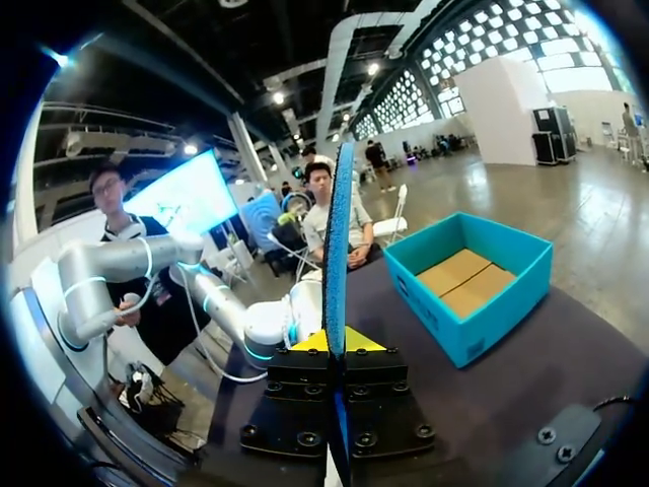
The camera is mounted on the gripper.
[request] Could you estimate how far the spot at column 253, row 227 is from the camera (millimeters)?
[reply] 3083
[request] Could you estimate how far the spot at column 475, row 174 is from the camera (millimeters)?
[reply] 4199
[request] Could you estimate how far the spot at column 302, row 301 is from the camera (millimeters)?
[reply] 451
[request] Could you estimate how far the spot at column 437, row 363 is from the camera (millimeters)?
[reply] 359
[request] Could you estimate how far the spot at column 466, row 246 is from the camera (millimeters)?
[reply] 633
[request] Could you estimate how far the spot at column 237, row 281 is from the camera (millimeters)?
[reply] 4096
